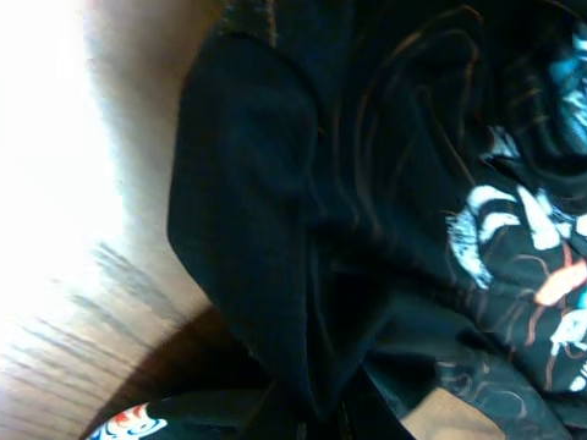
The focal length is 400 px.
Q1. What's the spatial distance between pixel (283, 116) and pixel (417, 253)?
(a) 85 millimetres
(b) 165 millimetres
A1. (a)

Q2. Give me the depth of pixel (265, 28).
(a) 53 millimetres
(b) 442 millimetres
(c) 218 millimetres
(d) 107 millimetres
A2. (d)

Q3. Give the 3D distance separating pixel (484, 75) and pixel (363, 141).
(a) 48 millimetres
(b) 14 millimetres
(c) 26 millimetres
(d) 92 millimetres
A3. (a)

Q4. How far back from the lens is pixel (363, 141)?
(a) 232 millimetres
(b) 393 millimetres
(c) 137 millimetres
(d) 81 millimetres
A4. (c)

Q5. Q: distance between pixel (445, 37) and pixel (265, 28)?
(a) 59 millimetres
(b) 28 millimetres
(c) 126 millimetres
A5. (a)

